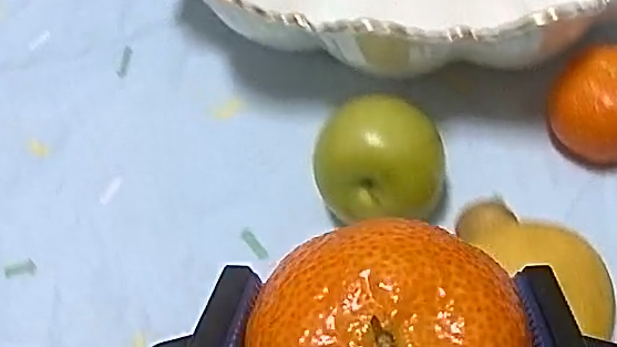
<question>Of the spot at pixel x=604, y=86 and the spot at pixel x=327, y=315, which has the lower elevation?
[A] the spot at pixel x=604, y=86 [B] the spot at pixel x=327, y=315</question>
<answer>A</answer>
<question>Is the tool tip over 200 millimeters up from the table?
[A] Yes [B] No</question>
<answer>B</answer>
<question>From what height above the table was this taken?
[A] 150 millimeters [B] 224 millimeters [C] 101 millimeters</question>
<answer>B</answer>
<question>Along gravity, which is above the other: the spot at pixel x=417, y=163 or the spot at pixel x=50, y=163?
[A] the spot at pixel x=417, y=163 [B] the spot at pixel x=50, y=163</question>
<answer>A</answer>
